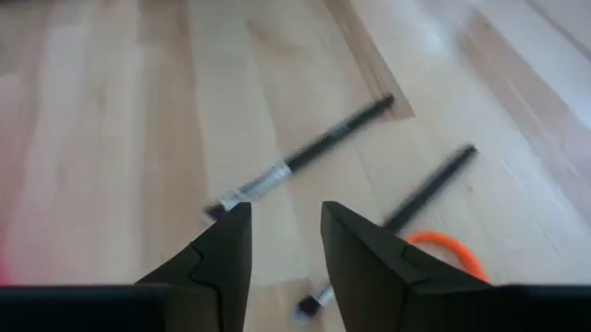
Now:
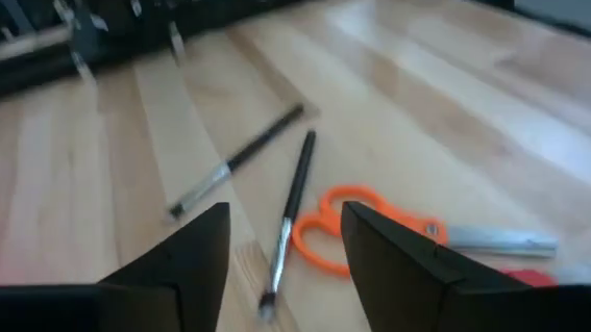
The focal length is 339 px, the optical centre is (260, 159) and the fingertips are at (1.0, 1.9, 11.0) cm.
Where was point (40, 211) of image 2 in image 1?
[60, 167]
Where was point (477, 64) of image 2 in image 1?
out of view
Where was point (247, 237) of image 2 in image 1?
[301, 274]
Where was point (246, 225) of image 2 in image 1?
[302, 255]
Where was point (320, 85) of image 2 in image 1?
[418, 70]
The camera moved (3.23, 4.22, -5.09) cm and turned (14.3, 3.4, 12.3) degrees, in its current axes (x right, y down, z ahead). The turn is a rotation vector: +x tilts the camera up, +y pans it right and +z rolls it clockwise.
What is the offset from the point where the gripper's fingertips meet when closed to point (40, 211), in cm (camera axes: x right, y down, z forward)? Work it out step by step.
Match in image 1: (60, 167)
Lens distortion: small
Without the rotation = (60, 167) rotated by (-14.3, -3.4, -12.3) degrees = (36, 305)
Disparity in y = 305 - 211 = 94 px
Pixels from centre = 305 - 159 = 146 px
Depth = (focal length × move down - pixels from centre × move ahead) / disparity = (339 × 4.22 - 146 × (-5.09)) / 94 = (1430.58 - (-743.14)) / 94 = 2173.72 / 94 = 23.1 cm
Right of the camera ≈ -15.2 cm
Down from the camera ≈ 3.6 cm
From the fingertips = (right, down, depth) - fingertips = (-15.2, 3.6, 23.1) - (1.0, 1.9, 11.0) = (-16.2, 1.7, 12.1) cm
If I closed now, would that point be between the fingertips? no
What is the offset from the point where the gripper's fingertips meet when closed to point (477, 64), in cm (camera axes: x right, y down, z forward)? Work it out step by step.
Match in image 1: out of view, so can't triangulate
Depth ≈ 27.8 cm
Right of the camera ≈ 18.1 cm
Down from the camera ≈ -7.9 cm
From the fingertips = (right, down, depth) - fingertips = (18.1, -7.9, 27.8) - (1.0, 1.9, 11.0) = (17.1, -9.8, 16.8) cm
If I closed now, would that point be between the fingertips? no
